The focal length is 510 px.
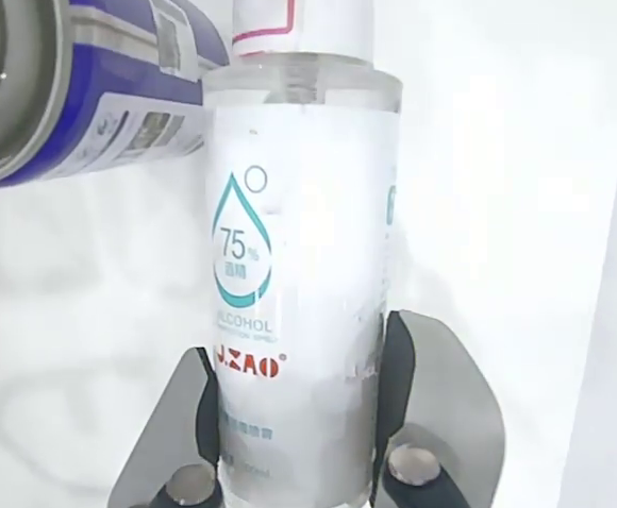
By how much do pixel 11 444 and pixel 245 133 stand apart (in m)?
0.186

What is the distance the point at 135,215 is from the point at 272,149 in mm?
101

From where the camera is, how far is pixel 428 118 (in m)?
0.159

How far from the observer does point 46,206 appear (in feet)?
0.583

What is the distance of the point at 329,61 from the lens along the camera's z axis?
89 millimetres

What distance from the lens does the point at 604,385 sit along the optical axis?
2.521 ft

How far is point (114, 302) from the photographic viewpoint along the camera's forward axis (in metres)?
0.184

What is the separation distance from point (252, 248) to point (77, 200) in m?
0.108

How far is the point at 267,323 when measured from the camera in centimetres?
9.5

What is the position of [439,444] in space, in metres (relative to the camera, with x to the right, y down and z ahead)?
(0.022, 0.034, 0.084)

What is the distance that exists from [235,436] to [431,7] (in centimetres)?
12.7

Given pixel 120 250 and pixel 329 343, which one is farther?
pixel 120 250

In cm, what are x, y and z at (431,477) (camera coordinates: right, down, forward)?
(1.9, 3.6, 7.6)

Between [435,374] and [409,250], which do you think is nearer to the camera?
[435,374]

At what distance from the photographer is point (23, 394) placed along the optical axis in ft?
0.644

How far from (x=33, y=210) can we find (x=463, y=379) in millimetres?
153

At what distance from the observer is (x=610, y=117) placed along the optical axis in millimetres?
154

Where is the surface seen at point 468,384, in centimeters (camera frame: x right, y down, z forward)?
(2.9, 2.6, 9.4)

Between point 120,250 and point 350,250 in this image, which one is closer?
point 350,250

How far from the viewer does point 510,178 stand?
16.0 cm

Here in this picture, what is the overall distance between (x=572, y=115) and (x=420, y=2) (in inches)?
2.14
